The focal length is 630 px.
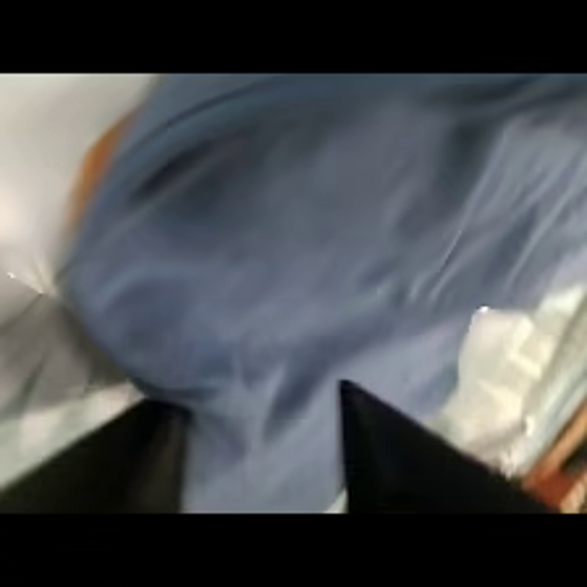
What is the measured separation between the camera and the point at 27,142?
0.106 metres

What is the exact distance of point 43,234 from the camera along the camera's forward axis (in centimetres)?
11.8

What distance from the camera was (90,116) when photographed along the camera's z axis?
111 millimetres

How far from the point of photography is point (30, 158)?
0.107 metres

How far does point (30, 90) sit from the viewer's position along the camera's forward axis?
0.101 m
